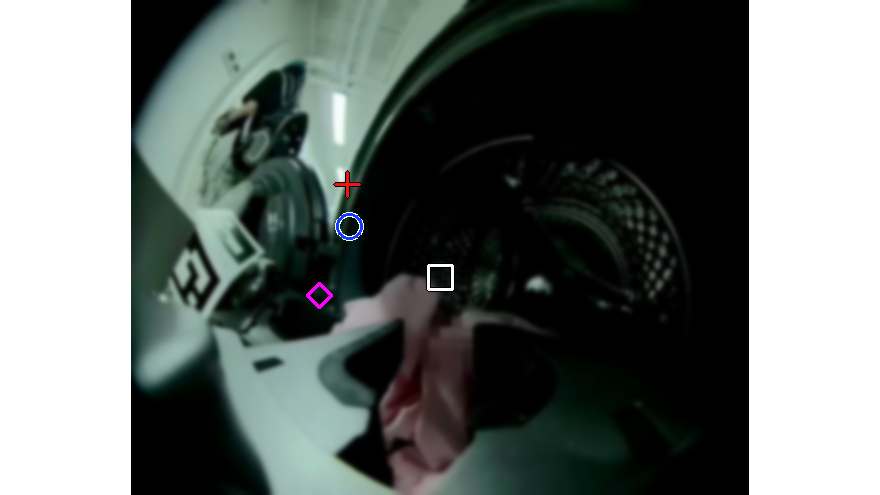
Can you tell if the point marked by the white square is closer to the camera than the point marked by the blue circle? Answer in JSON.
{"estimate": false}
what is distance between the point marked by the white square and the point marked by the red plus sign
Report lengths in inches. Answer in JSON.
{"estimate_in": 14.7}
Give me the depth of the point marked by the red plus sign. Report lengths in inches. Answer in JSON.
{"estimate_in": 8.5}
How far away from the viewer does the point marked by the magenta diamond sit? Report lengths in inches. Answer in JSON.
{"estimate_in": 8.5}
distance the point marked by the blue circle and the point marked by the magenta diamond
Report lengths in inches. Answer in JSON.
{"estimate_in": 5.8}
